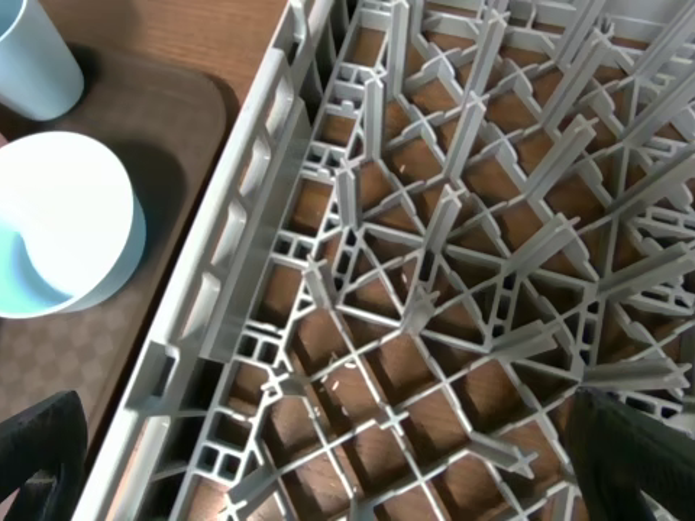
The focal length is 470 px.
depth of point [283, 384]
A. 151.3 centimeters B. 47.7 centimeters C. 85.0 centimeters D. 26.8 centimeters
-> D
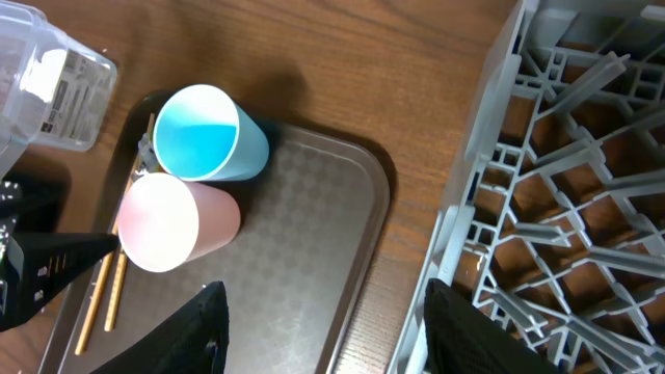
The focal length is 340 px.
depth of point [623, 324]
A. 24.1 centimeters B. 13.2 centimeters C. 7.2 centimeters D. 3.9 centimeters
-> A
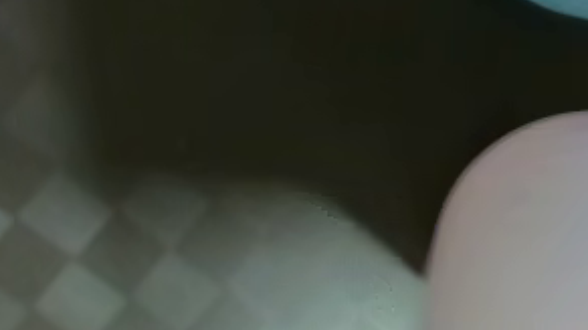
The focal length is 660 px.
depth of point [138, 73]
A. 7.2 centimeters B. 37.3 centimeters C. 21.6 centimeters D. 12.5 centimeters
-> D
